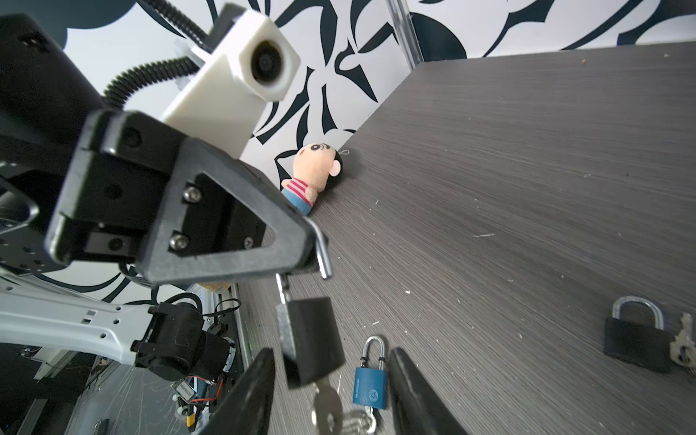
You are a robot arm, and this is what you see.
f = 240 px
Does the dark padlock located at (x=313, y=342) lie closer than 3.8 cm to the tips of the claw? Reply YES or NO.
YES
